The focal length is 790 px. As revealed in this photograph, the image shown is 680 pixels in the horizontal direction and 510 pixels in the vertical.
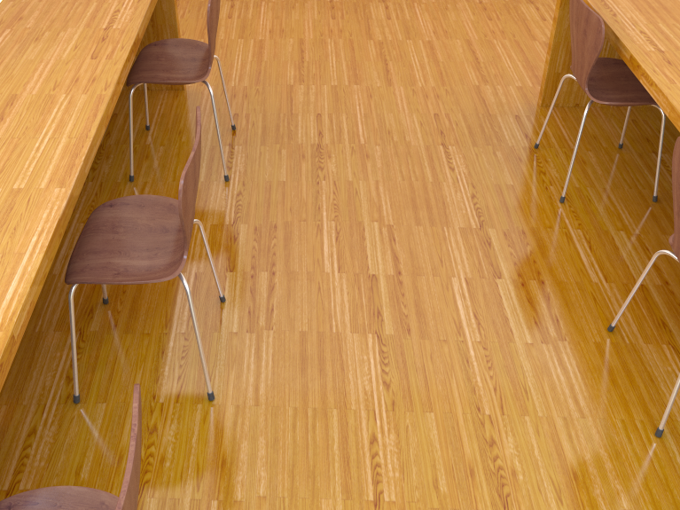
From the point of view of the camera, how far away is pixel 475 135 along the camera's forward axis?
11.0ft

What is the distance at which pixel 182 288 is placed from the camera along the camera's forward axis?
2.52 meters

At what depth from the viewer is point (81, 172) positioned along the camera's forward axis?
1948 mm

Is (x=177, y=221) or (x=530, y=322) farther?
(x=530, y=322)

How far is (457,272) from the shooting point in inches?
103

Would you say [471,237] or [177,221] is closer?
[177,221]

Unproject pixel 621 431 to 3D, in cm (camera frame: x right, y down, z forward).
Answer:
(75, 47, 208)

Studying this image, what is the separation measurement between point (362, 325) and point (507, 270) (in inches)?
22.3

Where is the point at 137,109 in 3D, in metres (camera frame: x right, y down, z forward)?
(-0.89, -0.64, 3.49)

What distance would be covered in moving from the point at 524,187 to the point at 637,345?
89cm

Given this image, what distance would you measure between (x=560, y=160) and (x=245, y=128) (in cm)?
133

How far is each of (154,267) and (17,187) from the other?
1.22 feet

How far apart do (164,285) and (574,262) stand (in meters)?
1.37

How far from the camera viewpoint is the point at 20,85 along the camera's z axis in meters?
2.29

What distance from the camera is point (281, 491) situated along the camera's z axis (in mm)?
1916

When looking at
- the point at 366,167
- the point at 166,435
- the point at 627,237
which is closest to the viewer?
the point at 166,435

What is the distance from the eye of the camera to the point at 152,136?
330 centimetres

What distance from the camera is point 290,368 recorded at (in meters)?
2.25

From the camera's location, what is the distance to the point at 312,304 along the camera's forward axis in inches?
97.2

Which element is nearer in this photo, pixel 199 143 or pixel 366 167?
pixel 199 143

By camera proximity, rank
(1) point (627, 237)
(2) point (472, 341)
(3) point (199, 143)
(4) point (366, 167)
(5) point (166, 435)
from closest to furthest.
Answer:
(3) point (199, 143), (5) point (166, 435), (2) point (472, 341), (1) point (627, 237), (4) point (366, 167)

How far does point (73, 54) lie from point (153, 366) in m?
1.02

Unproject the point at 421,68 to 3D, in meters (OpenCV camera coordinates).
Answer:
(0.40, -0.92, 3.90)
